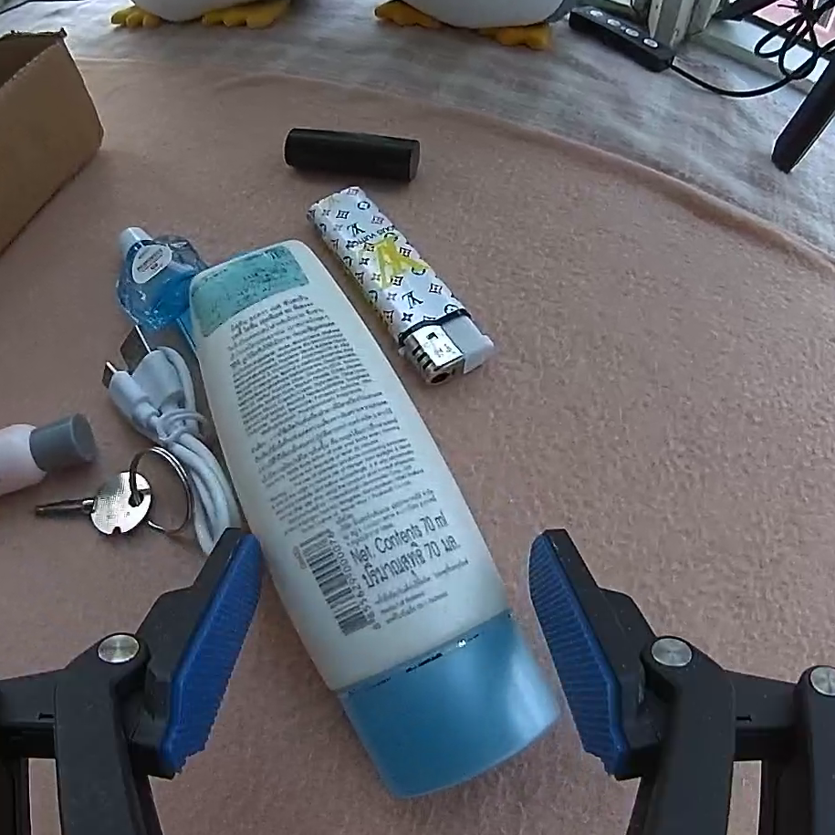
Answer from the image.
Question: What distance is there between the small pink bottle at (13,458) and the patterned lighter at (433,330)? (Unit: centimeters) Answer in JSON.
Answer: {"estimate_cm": 13}

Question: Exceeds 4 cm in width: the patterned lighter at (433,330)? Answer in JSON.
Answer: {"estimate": false}

